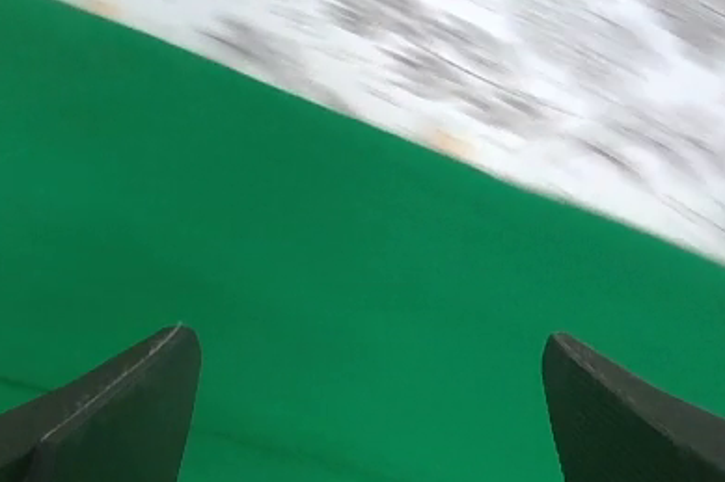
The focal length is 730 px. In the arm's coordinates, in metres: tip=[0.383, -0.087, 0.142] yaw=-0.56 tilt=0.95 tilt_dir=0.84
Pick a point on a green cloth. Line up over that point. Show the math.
Green cloth: at (77, 187)
Going straight down, the gripper lands at: (288, 323)
Gap right in the picture ≈ -0.075 m
Gap up in the picture ≈ 0.048 m
Picture right, in the arm's axes = (cos(yaw), sin(yaw)) = (cos(-0.56), sin(-0.56)) = (0.847, -0.531)
Picture up, in the arm's axes = (-sin(yaw), cos(yaw)) = (0.531, 0.847)
Move = gap right · picture right + gap up · picture up = -0.075 · (0.847, -0.531) + 0.048 · (0.531, 0.847) = (-0.038, 0.080) m
Target = tip + move = (0.383, -0.087) + (-0.038, 0.080) = (0.345, -0.007) m
Length of the move = √((-0.038)² + 0.080²) = 0.089 m
Lined up to begin with (within 0.02 m)? 0.089 ≥ 0.02, so no
